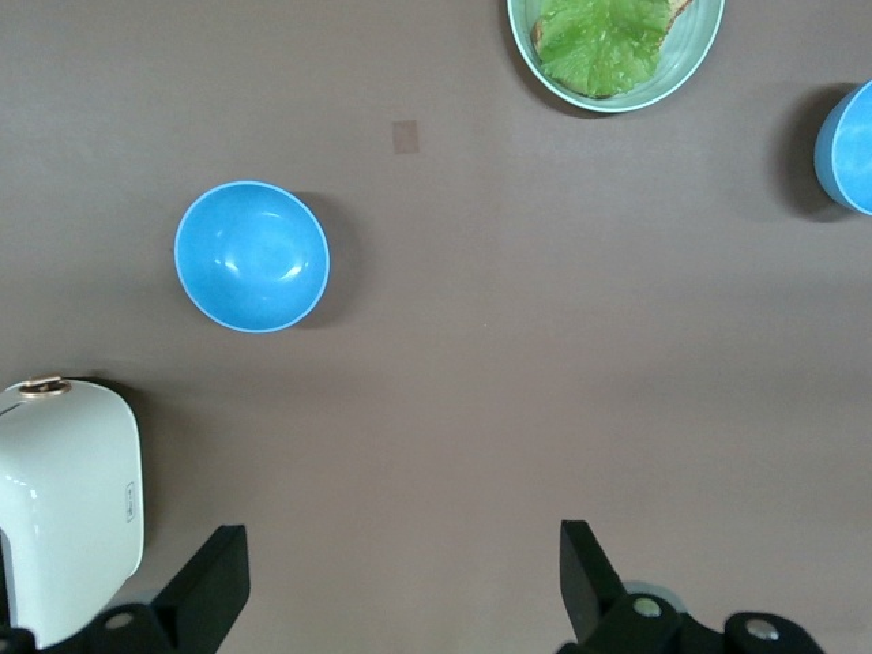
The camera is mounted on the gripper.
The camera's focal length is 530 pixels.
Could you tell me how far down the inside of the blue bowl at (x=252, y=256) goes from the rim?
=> 0.05m
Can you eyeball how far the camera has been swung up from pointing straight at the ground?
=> 12 deg
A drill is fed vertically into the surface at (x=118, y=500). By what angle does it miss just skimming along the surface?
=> 4 deg
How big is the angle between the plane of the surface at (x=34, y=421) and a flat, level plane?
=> 87 deg
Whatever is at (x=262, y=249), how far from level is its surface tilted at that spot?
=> 0 deg
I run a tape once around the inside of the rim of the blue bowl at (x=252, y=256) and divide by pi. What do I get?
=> 0.13m
